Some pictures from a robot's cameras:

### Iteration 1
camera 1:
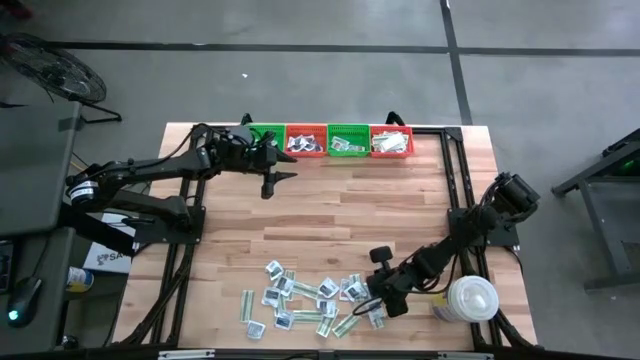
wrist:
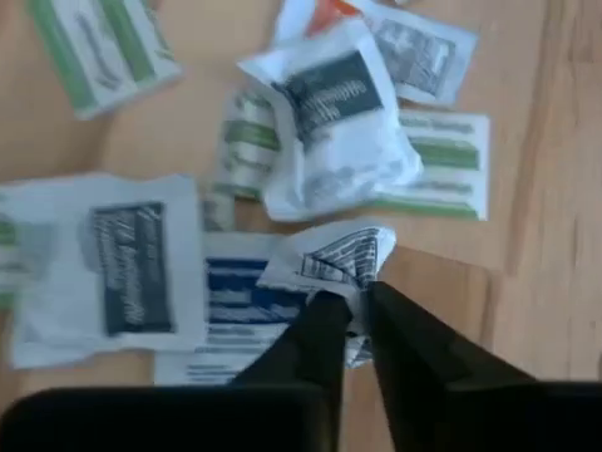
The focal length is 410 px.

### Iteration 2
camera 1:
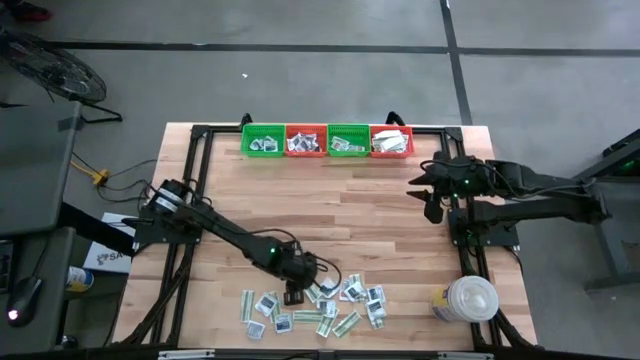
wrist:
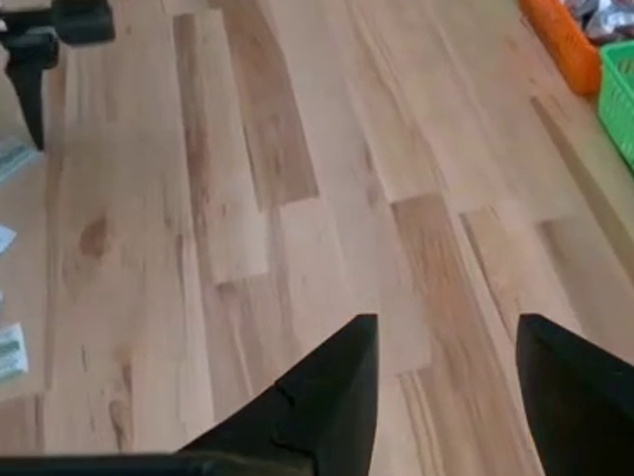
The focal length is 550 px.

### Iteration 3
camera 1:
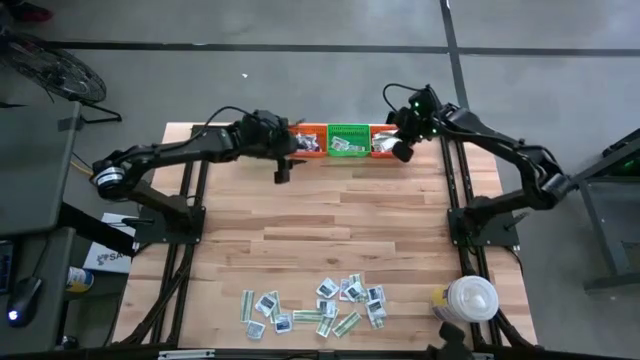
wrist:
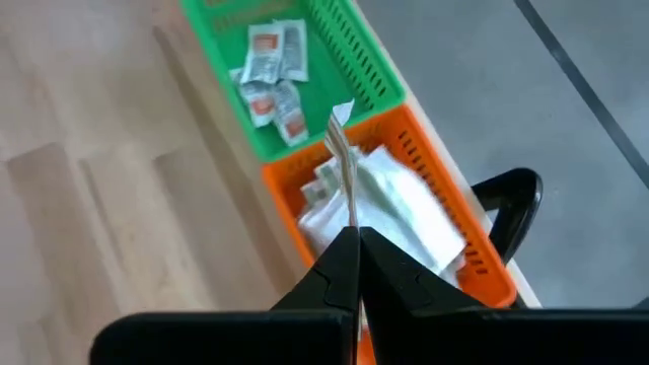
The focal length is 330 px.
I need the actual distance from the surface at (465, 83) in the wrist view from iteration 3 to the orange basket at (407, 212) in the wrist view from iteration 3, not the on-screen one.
It's about 128.0cm.

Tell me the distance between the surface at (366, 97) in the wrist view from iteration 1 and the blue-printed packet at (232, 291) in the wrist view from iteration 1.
Around 7.0cm.

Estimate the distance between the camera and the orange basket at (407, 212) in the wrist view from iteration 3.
Maybe 21.5cm.

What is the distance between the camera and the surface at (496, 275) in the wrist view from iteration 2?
I'd say 33.7cm.

